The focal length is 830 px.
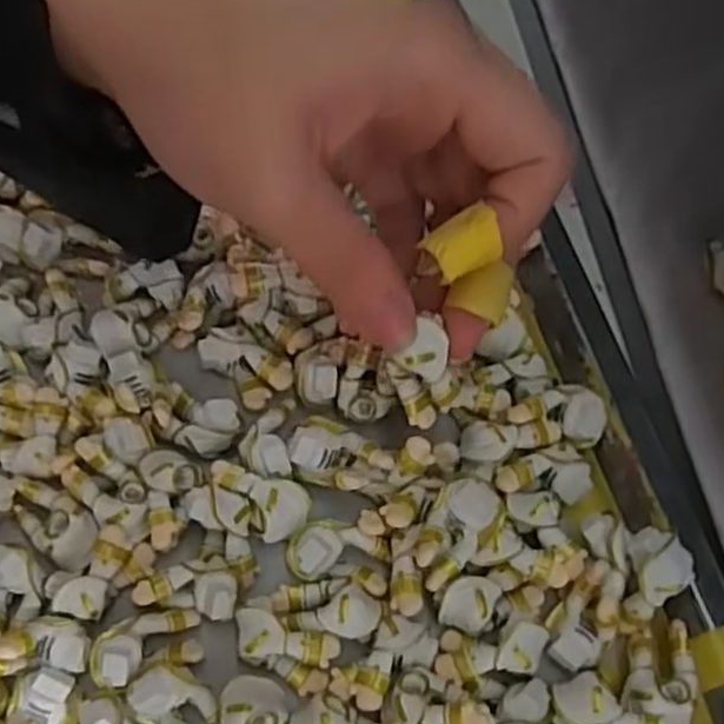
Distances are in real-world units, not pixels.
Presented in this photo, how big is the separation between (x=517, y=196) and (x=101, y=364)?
0.14 meters

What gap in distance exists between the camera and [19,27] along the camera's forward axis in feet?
0.74

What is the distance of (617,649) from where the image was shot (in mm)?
238

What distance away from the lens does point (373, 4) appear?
0.654ft

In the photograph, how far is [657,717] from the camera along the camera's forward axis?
21.3 centimetres

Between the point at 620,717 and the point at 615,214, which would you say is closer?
the point at 620,717

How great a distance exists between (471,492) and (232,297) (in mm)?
107

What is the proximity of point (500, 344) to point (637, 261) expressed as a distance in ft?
0.18

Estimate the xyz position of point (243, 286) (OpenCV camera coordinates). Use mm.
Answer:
(-39, -22, 276)

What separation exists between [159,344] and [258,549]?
0.267 ft

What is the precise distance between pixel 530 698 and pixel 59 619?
13.4 cm

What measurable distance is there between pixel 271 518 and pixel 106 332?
0.08 metres

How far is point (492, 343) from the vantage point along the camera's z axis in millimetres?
278

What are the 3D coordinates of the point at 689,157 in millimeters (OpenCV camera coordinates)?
(111, -66, 313)

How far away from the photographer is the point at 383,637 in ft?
0.72

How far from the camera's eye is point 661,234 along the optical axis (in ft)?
0.97

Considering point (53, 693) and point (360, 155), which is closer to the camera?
point (53, 693)

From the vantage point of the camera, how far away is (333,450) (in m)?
0.25

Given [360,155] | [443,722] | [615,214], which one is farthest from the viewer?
[615,214]

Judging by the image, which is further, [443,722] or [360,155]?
[360,155]

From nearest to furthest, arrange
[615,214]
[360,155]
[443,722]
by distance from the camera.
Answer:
[443,722], [360,155], [615,214]

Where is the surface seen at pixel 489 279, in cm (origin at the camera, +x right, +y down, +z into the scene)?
(3.3, -2.0, 23.3)

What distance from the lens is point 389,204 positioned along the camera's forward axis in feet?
0.85
